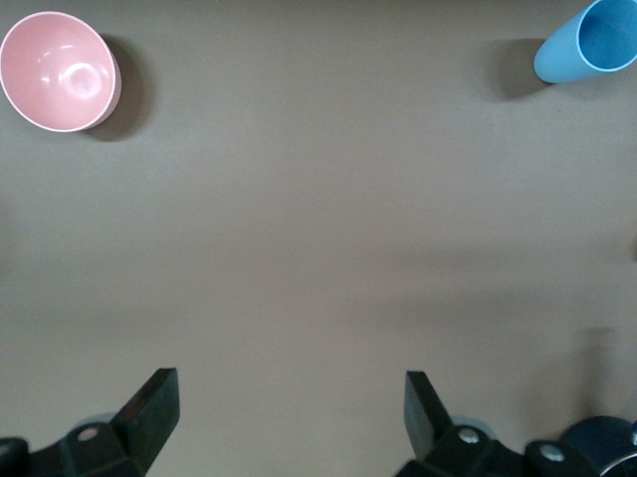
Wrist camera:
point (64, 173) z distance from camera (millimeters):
524
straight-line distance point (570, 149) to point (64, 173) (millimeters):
700
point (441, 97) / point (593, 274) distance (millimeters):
343
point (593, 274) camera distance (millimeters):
560
